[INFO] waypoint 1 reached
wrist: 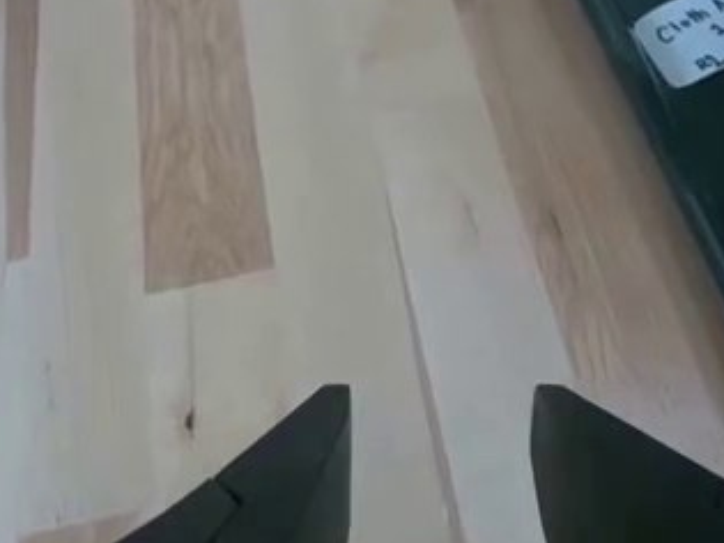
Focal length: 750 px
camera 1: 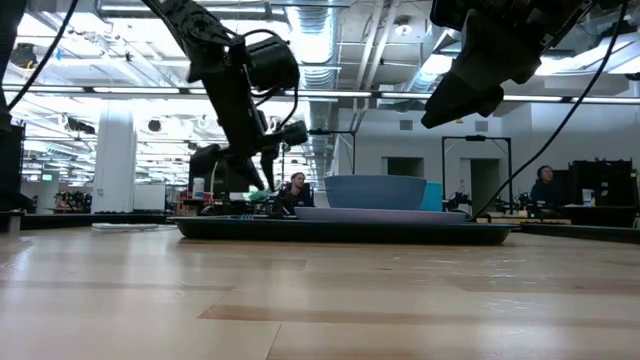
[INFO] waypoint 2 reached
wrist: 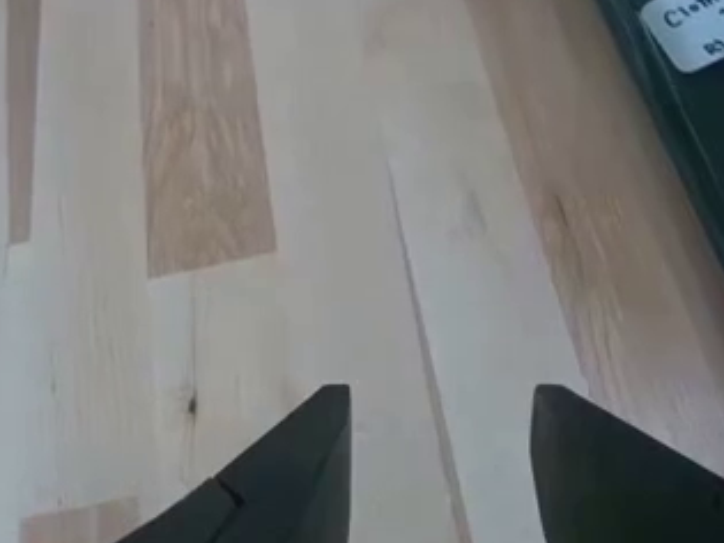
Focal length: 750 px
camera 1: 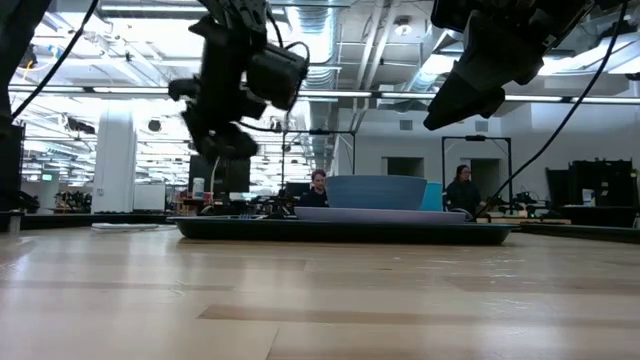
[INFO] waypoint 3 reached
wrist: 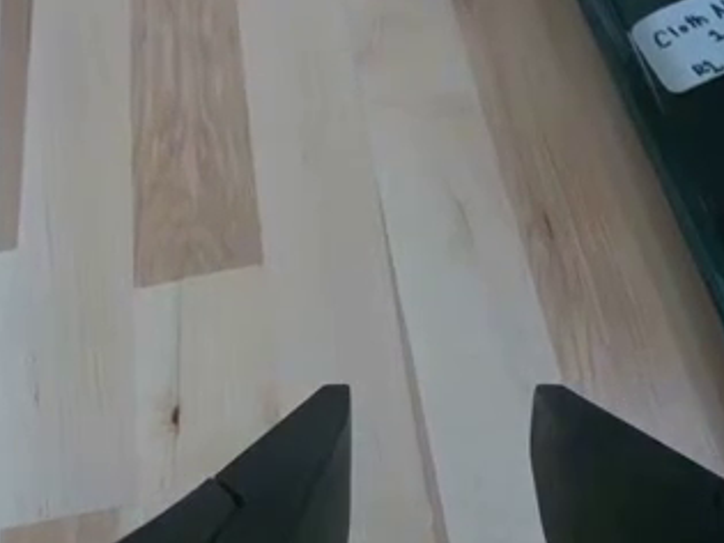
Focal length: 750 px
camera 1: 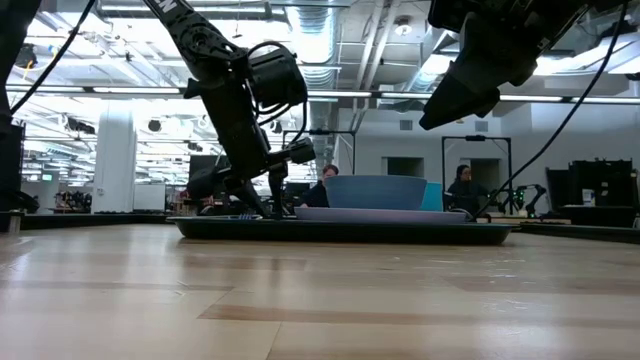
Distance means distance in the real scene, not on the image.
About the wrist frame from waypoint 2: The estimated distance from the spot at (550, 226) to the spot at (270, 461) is 7.4 inches.
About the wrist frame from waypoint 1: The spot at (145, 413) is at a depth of 9.3 inches.
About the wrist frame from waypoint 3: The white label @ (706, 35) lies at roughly 10.4 inches from the camera.
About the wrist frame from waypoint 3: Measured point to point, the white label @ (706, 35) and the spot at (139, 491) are 9.8 inches apart.
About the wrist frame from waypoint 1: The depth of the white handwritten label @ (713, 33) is 10.4 inches.
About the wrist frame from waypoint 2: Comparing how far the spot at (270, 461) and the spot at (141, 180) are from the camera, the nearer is the spot at (270, 461).
